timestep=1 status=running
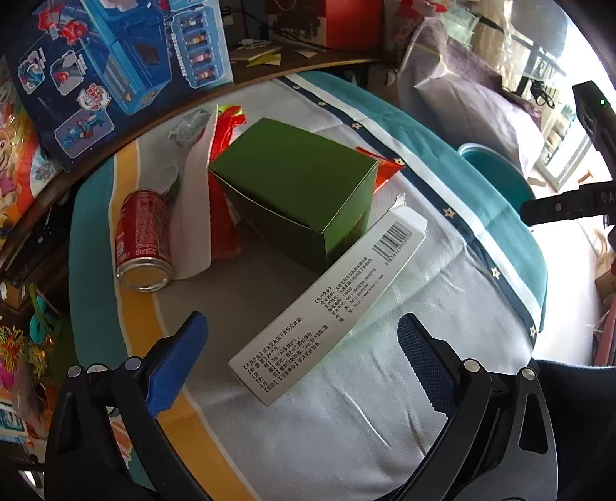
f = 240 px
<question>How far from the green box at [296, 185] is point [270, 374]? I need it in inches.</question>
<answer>4.0 in</answer>
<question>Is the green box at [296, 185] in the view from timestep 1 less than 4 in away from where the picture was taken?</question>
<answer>no</answer>
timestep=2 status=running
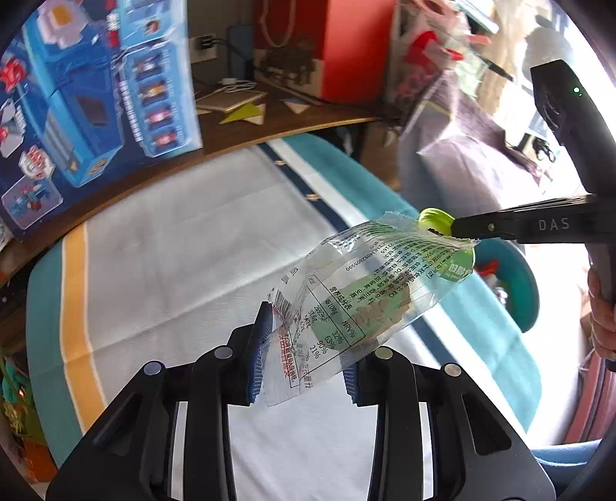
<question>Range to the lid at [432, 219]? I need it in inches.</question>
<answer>6.4 in</answer>
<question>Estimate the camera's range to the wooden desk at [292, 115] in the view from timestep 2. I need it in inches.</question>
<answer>16.1 in</answer>
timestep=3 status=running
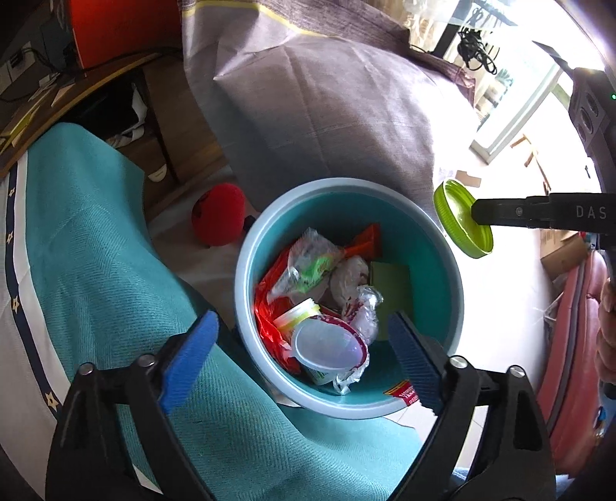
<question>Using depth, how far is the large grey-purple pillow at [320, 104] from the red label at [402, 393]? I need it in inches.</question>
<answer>12.5 in</answer>
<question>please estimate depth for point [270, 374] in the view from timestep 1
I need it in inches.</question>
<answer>4.2 in</answer>
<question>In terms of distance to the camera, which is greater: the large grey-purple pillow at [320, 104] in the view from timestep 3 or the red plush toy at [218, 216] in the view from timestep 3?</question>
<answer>the red plush toy</answer>
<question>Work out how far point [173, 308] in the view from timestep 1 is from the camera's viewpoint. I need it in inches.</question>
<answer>7.7 in</answer>
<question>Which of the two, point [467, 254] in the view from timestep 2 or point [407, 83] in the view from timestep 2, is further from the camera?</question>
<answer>point [407, 83] in the view from timestep 2</answer>
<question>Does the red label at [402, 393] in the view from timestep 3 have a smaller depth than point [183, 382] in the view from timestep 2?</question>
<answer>no</answer>
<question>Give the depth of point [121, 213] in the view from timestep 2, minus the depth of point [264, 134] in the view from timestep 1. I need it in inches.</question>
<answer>4.5 in</answer>
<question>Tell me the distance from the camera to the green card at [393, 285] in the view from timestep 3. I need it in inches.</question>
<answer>10.7 in</answer>
